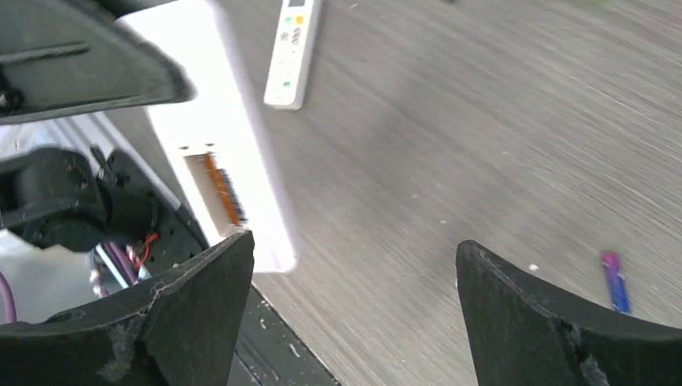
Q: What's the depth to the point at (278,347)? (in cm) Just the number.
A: 39.9
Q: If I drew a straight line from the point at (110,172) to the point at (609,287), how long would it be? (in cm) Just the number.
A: 54.5
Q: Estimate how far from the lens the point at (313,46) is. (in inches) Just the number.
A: 17.0
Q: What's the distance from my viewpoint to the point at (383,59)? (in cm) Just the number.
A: 39.9
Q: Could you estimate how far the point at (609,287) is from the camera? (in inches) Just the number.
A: 11.5
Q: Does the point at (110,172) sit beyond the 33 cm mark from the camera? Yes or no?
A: Yes
